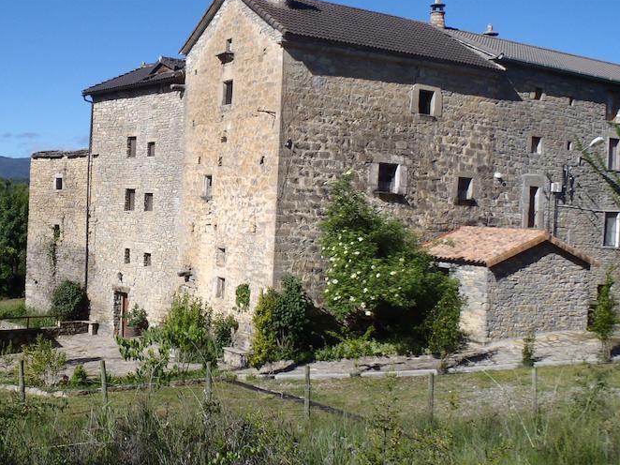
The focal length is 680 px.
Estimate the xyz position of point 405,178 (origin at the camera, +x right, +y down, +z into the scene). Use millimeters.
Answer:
(2567, -1475, 18644)

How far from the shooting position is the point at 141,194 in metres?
23.7

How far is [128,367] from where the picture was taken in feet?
57.3

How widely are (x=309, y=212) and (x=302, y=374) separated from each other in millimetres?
4276

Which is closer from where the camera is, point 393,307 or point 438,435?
point 438,435

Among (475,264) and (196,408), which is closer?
(196,408)

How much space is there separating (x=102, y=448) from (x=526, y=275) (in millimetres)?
13464

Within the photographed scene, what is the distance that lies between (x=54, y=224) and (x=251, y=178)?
1323 cm

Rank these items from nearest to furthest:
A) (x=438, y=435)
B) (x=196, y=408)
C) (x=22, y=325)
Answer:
(x=438, y=435)
(x=196, y=408)
(x=22, y=325)

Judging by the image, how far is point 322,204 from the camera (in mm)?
17383

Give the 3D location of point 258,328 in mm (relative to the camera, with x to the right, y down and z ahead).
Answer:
(-1264, 2302, 16379)

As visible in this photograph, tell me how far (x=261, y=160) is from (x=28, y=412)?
11.9m

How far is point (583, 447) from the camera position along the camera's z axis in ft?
18.3

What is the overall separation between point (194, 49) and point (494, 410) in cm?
1593

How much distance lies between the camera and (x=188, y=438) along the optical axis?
5.72 meters

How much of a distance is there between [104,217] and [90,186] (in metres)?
1.55

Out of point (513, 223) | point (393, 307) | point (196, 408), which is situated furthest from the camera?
point (513, 223)

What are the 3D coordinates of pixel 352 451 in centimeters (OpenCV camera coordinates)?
(31, 164, 519)

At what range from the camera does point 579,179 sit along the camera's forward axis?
73.9ft

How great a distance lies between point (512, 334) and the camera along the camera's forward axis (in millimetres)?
16960

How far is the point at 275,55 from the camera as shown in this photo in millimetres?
16861

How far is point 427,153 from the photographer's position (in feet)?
62.6

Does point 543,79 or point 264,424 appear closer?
point 264,424
